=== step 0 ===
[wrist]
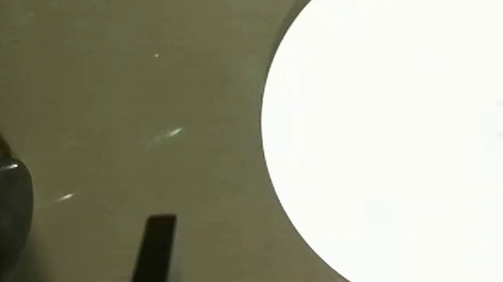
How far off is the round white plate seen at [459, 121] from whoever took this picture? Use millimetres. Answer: 357 mm
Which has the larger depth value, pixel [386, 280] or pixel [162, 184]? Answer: Pixel [162, 184]
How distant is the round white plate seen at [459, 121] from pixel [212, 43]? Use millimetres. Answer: 158 mm
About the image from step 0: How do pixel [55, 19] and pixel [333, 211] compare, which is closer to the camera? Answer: Pixel [333, 211]
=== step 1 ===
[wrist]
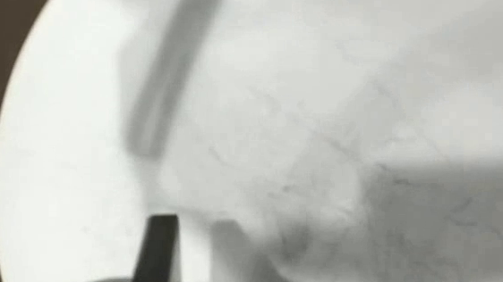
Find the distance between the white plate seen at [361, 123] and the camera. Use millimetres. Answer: 162 mm
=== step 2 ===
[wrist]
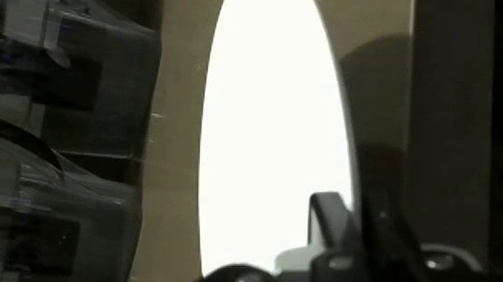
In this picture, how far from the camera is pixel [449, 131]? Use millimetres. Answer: 256 mm
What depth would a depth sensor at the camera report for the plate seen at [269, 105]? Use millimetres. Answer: 258 mm
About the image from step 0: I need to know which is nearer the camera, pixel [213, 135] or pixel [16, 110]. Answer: Pixel [213, 135]
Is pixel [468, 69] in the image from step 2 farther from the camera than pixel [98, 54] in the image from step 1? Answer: Yes
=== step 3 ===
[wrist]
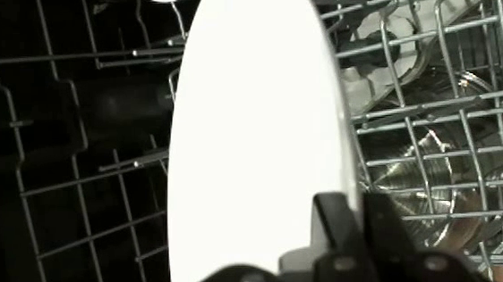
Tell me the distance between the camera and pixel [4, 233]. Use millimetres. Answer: 533 mm
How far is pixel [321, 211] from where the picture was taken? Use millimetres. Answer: 158 mm
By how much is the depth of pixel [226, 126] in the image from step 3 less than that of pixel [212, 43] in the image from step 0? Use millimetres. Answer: 137 mm
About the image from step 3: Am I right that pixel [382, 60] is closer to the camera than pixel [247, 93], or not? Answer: No
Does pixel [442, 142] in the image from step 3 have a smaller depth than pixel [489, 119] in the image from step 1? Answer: No
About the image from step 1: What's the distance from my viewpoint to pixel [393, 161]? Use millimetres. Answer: 161 mm
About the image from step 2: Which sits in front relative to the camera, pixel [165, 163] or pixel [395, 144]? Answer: Pixel [395, 144]
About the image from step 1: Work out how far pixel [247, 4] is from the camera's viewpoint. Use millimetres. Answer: 161 mm
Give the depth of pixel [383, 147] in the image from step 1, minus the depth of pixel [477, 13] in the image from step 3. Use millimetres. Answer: -326 mm
